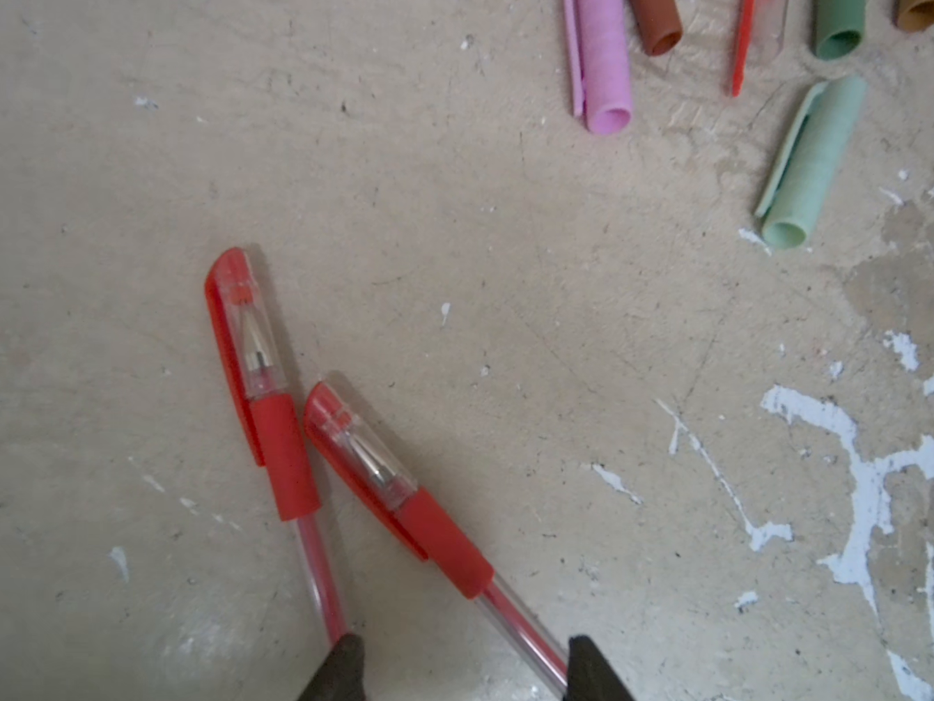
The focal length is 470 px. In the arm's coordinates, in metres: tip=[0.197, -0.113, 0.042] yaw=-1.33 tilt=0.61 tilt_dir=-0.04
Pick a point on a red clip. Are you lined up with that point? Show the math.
Red clip: at (228, 276)
Where the gripper would land if lowered vertically: (442, 613)
Error right in the picture ~ -0.055 m
Error up in the picture ~ 0.082 m
Picture right, in the arm's axes = (cos(yaw), sin(yaw)) = (cos(-1.33), sin(-1.33)) = (0.238, -0.971)
Picture up, in the arm's axes = (-sin(yaw), cos(yaw)) = (0.971, 0.238)
Move = error right * picture right + error up * picture up = -0.055 * (0.238, -0.971) + 0.082 * (0.971, 0.238) = (0.067, 0.073) m
New position = tip + move = (0.197, -0.113) + (0.067, 0.073) = (0.264, -0.040) m
Length of the move = sqrt(0.067**2 + 0.073**2) = 0.099 m
Lined up (within 0.02 m)? 0.099 >= 0.02, so no
